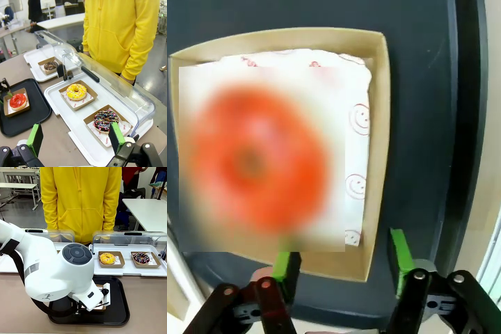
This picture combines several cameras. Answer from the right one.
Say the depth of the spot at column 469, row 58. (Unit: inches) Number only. 4.7
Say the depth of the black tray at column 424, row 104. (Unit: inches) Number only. 5.6
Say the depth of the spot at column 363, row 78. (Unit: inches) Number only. 5.0
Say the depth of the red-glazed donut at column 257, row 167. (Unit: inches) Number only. 5.4
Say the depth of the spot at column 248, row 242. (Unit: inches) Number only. 6.0
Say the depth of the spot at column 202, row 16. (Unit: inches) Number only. 5.9
